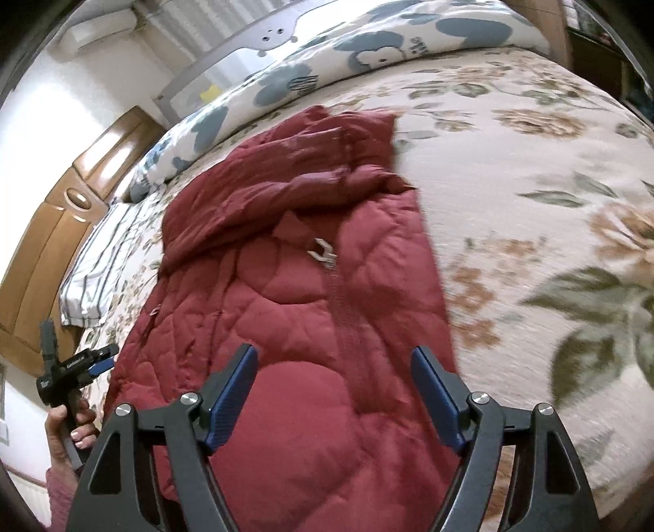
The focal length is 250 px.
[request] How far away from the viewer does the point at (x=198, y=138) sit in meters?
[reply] 0.794
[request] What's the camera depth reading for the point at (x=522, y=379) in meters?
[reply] 0.123
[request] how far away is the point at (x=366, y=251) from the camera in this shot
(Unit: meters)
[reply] 0.208
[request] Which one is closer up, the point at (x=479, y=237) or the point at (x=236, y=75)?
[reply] point at (x=479, y=237)
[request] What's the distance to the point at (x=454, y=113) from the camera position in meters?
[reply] 0.320
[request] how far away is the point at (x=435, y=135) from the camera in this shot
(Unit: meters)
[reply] 0.309
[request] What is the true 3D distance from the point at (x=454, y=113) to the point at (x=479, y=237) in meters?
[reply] 0.281
